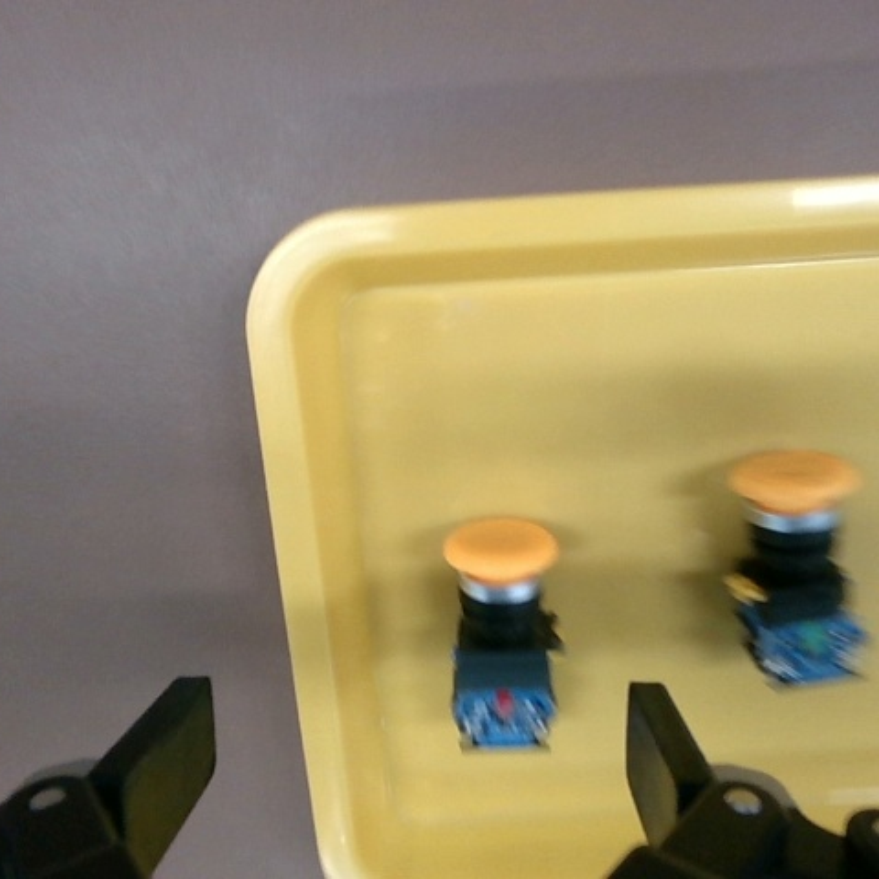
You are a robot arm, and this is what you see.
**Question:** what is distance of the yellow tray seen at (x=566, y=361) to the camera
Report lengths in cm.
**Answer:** 25 centimeters

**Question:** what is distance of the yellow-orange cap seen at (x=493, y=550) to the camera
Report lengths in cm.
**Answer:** 25 centimeters

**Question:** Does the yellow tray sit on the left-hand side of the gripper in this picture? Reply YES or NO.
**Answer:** NO

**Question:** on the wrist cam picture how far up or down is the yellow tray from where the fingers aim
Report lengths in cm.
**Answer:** Up 8 centimeters

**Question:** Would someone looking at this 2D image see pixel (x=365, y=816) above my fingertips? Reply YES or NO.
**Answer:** NO

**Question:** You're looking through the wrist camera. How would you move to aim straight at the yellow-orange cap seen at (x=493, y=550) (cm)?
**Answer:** Right 2 centimeters; up 1 centimeter

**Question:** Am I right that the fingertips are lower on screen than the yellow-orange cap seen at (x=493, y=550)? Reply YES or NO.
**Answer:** YES

